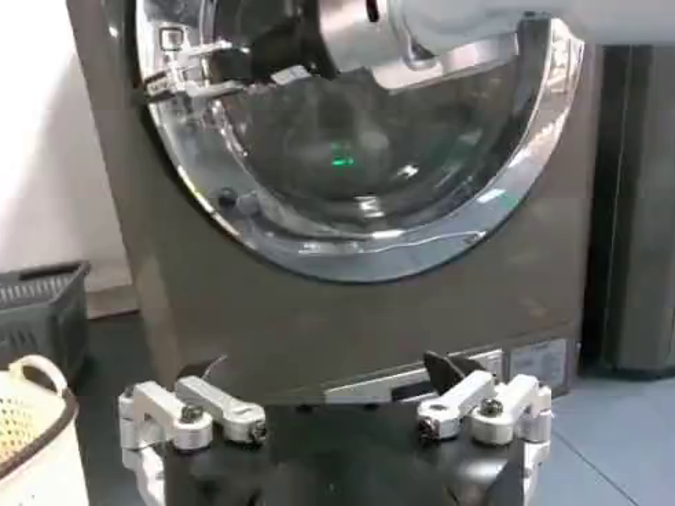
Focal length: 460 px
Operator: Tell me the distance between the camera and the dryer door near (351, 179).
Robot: 0.581 m.
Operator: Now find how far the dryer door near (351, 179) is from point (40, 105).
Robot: 0.999 m.
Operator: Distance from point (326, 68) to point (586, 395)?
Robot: 0.691 m.
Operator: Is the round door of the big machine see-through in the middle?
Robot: Yes, it looks like dark glass
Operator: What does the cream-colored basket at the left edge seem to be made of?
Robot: It seems to be made of plastic.
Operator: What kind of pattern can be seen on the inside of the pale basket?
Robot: Rows of small holes
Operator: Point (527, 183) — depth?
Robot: 0.600 m.
